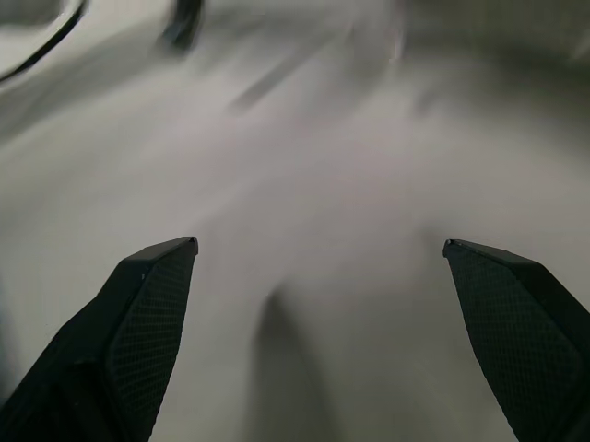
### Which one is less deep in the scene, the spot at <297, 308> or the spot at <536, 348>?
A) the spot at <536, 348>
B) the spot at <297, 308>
A) the spot at <536, 348>

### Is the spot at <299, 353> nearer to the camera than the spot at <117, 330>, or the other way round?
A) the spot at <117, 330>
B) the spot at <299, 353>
A) the spot at <117, 330>

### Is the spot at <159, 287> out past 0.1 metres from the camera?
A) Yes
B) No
B) No

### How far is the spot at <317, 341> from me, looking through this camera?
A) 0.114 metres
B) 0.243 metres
A) 0.114 metres

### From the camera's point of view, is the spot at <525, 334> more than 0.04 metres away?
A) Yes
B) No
A) Yes

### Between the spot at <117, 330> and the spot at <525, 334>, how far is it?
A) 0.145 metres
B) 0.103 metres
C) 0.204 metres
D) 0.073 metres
D) 0.073 metres

